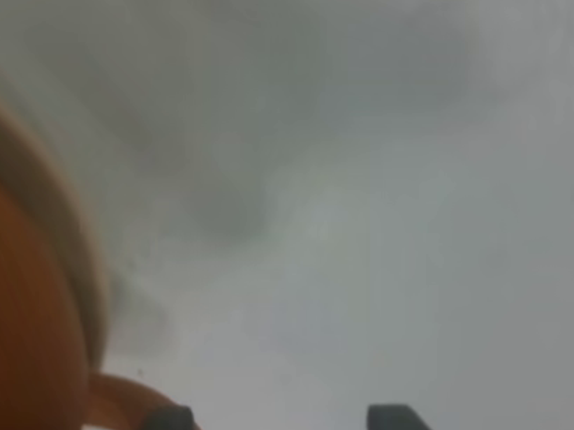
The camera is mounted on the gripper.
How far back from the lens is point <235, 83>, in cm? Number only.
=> 15.7
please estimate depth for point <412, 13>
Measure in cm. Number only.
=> 15.6
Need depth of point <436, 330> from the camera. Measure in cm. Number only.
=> 18.4
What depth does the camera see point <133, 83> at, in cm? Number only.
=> 15.4
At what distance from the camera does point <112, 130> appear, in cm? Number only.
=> 15.7
